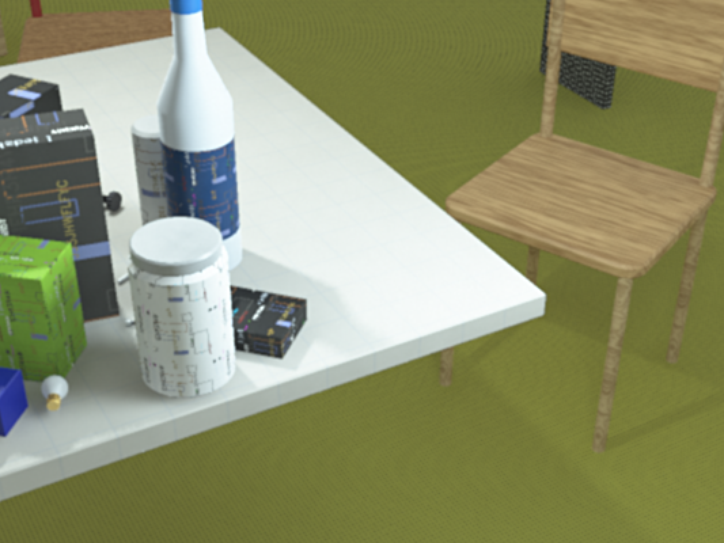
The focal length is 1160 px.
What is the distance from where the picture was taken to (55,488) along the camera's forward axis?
7.527 ft

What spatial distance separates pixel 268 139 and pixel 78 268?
0.454 metres

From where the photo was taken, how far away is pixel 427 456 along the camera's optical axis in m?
2.370

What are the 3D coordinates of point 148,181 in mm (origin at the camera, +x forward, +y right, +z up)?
(1288, -233, 99)

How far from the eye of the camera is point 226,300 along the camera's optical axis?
41.92 inches

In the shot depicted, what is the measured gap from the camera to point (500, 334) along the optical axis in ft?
8.962

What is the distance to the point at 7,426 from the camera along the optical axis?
1.045m

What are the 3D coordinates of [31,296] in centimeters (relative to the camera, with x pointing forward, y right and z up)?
(105.7, -29.6, -2.3)

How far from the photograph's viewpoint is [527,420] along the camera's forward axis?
97.16 inches

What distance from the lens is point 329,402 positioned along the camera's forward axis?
8.260 feet

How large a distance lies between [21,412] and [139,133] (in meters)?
0.345

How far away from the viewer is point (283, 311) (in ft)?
3.828

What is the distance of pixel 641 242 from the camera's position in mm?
2203

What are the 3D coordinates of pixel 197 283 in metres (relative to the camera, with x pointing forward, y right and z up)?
(1.023, -0.144, -0.010)

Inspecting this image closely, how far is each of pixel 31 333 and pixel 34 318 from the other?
0.018m
